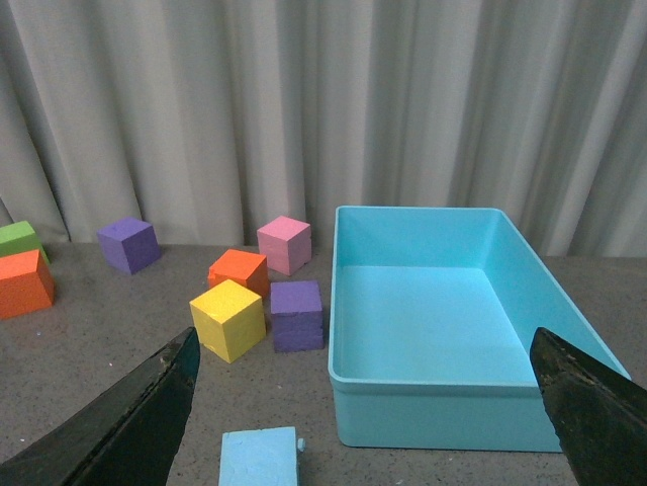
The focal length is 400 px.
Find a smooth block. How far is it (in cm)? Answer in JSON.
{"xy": [284, 238], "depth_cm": 59.1}
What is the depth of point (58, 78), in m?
0.538
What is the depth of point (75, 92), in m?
0.550
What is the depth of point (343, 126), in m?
0.627
